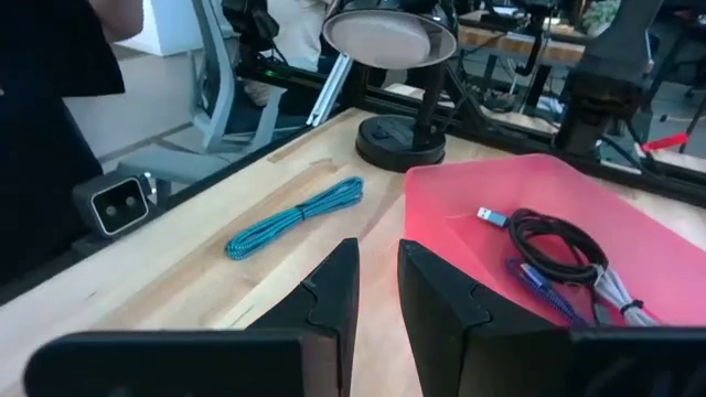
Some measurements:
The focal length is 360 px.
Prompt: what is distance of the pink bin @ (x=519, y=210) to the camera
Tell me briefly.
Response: 37.9 cm, roughly.

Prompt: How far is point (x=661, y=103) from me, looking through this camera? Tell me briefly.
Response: Estimated at 302.7 cm.

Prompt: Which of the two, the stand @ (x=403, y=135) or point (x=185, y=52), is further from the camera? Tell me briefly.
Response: Point (x=185, y=52) is farther.

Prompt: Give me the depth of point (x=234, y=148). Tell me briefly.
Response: The depth is 142.3 cm.

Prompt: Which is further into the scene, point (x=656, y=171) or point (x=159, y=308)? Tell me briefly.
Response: It's point (x=656, y=171).

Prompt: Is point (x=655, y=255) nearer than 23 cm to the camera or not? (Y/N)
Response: N

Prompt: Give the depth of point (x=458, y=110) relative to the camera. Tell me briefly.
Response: Depth: 56.1 cm.

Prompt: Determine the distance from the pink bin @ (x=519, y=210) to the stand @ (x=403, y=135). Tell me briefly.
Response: Looks like 18.8 cm.

